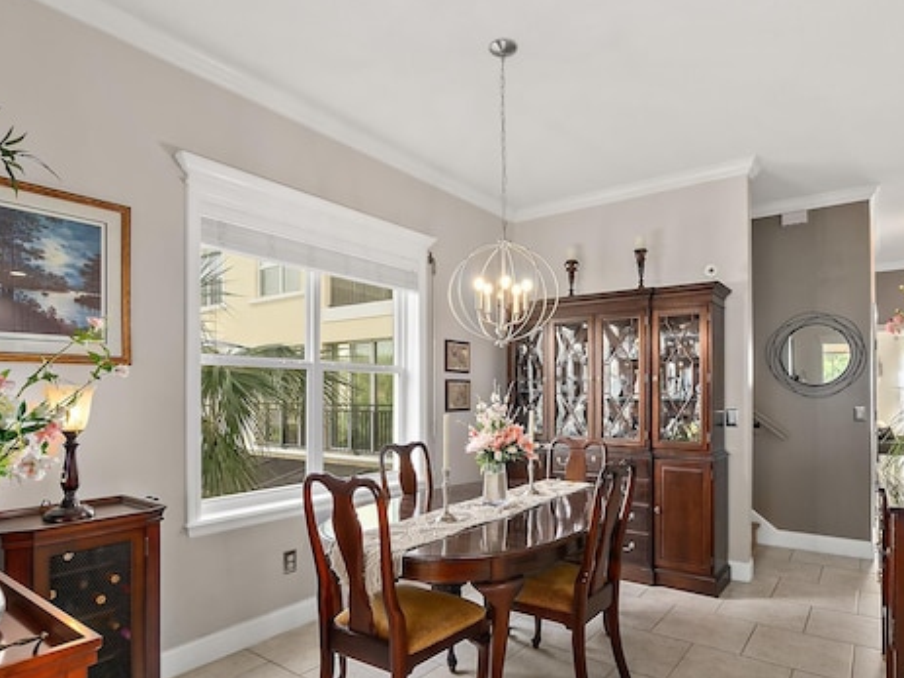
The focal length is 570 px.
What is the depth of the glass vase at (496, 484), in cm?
270.1
